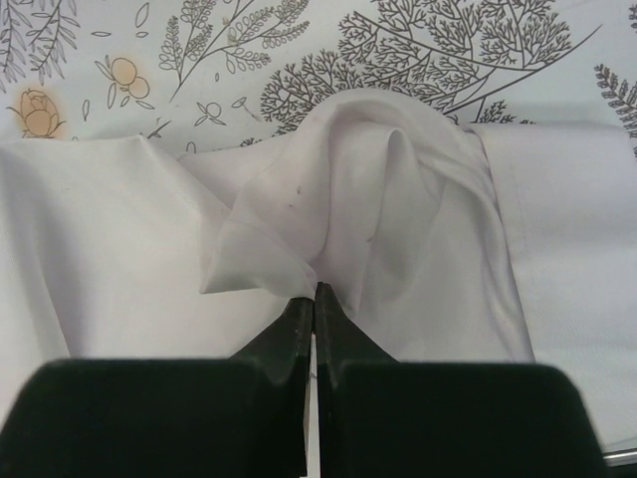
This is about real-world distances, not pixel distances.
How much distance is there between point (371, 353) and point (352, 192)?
0.243 feet

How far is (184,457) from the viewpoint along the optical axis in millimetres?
29

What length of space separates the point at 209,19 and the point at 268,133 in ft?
0.145

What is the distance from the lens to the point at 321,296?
128mm

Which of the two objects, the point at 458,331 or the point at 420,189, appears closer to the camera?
the point at 420,189

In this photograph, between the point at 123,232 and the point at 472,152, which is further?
the point at 123,232

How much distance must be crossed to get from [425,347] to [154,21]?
0.545 feet

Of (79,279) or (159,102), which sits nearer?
(159,102)

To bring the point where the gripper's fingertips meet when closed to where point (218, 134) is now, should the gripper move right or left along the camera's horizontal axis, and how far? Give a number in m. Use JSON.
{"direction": "left", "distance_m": 0.039}

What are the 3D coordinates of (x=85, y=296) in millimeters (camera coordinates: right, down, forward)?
(-108, 24, 179)

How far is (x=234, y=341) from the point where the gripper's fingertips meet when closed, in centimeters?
5.6

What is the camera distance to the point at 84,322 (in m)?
0.183

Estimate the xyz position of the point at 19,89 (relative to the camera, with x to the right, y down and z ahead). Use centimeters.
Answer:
(-12.1, -6.2, 15.6)

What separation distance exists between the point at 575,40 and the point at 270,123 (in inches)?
4.33

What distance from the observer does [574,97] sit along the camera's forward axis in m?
0.138

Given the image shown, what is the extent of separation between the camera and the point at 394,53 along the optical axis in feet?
0.450

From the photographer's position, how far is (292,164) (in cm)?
14.2

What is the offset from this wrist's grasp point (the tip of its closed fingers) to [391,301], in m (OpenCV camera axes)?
(0.031, 0.005, 0.012)

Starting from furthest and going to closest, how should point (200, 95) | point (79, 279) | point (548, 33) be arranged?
point (79, 279) > point (200, 95) > point (548, 33)

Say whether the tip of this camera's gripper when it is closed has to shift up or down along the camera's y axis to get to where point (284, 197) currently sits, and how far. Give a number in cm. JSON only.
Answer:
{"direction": "up", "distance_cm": 3.6}

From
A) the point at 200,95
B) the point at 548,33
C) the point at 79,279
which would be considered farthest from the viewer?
the point at 79,279

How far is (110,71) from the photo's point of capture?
149 millimetres

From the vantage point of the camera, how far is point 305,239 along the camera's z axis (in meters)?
0.149

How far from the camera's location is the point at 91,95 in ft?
0.506

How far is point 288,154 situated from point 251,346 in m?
0.078

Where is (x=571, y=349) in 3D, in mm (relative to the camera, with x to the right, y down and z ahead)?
(108, 45, 165)

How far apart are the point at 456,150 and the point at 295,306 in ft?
0.267
